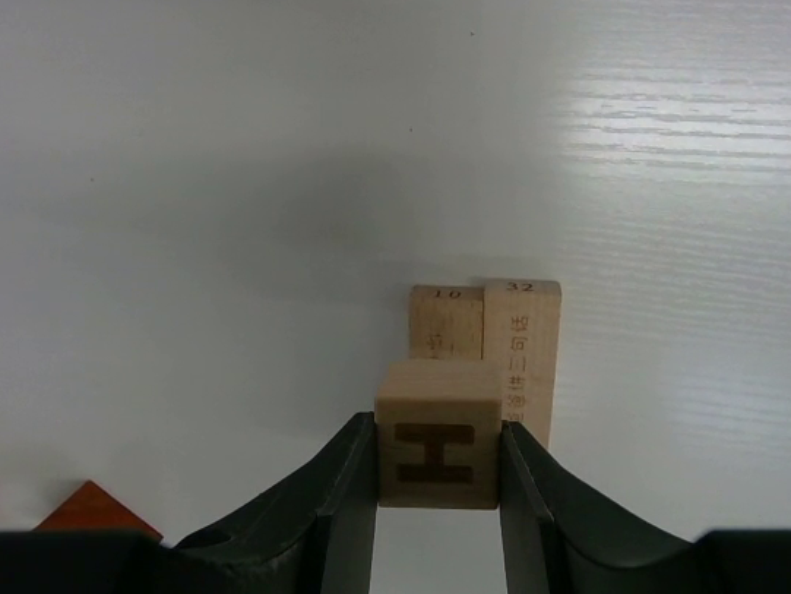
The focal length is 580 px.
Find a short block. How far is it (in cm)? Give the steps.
Location: (449, 324)
Edges: (410, 322), (483, 322)
Apparent size = 483 - 410 = 73 px
True size: about 2.4 cm
Distance from the camera = focal length * true size / apparent size = 580 * 2.4 / 73 = 19.1 cm
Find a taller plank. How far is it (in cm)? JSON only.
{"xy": [531, 354], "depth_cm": 18.8}
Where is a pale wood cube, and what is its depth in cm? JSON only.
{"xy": [436, 452], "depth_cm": 13.3}
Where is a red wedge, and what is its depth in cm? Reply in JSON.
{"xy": [97, 511], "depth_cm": 24.4}
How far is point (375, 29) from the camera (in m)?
0.167
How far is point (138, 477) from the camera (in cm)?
24.6
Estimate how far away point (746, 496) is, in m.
0.216
